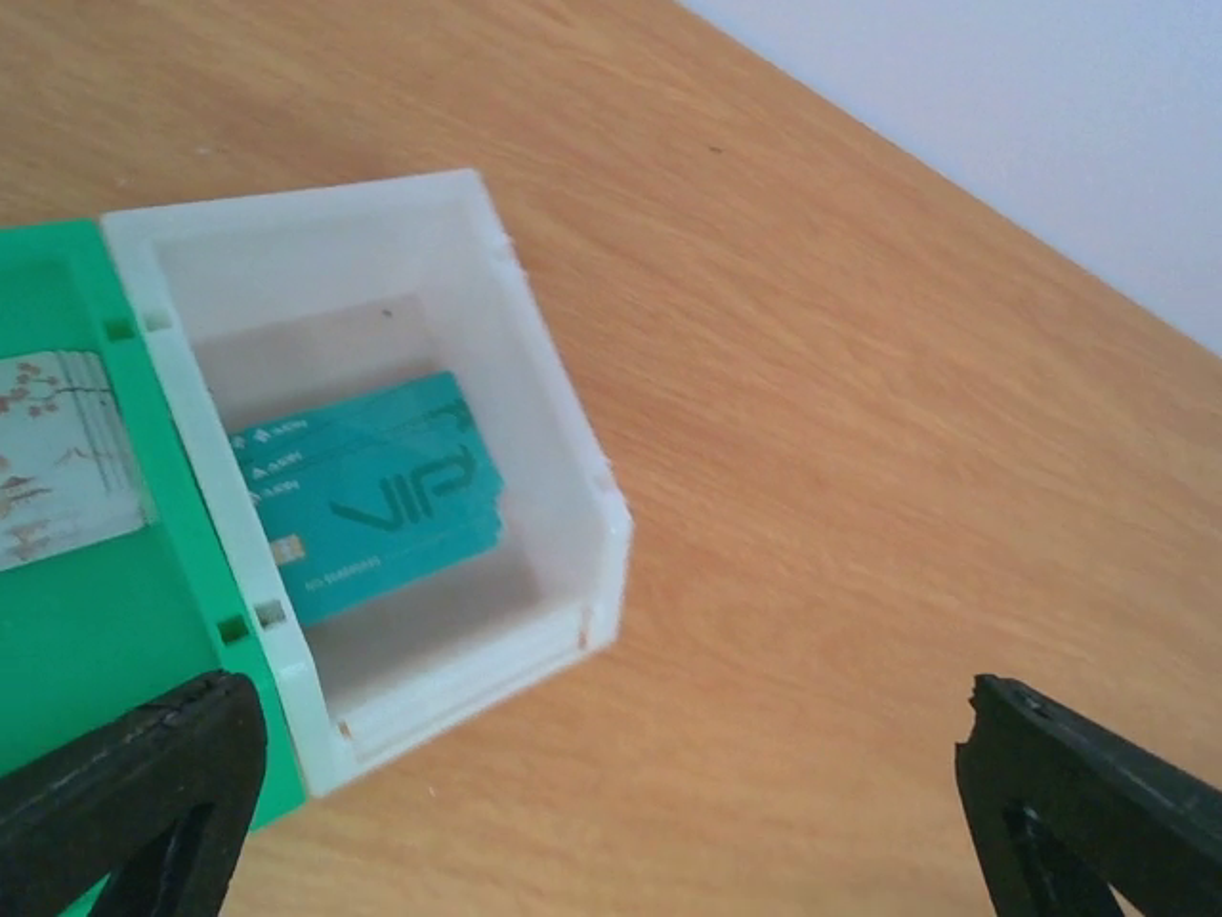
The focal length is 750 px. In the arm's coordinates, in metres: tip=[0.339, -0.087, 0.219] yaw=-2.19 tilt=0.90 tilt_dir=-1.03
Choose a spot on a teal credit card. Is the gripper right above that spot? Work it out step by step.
Teal credit card: pixel (375, 488)
Spot straight below the gripper: (371, 716)
Offset right in the image ~ -0.003 m
Offset up in the image ~ 0.082 m
Image right, in the arm's axes = (cos(yaw), sin(yaw)) = (cos(-2.19), sin(-2.19)) = (-0.580, -0.814)
Image up, in the arm's axes = (-sin(yaw), cos(yaw)) = (0.814, -0.580)
Move = offset right * image right + offset up * image up = -0.003 * (-0.580, -0.814) + 0.082 * (0.814, -0.580) = (0.068, -0.045) m
Target = tip + move = (0.339, -0.087) + (0.068, -0.045) = (0.407, -0.132) m
Distance to move = sqrt(0.068**2 + (-0.045)**2) = 0.082 m
Lined up (within 0.02 m)? 0.082 >= 0.02, so no
